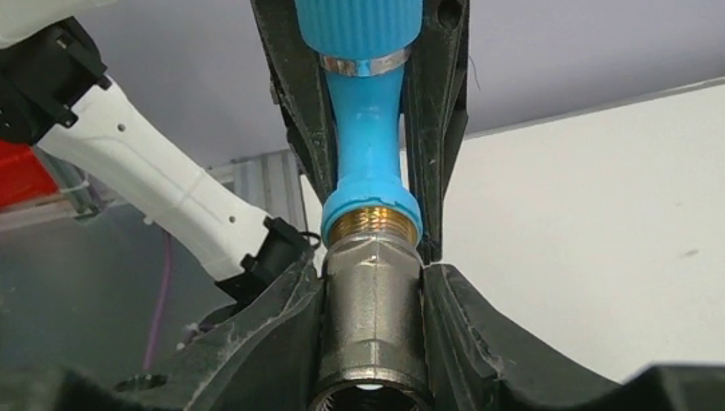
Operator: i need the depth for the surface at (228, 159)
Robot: Somewhere near 84 cm.
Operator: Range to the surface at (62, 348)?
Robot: Approximately 67 cm.
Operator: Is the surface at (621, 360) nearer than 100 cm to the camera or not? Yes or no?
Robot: Yes.
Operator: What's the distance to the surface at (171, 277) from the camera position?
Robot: 72 cm, roughly.
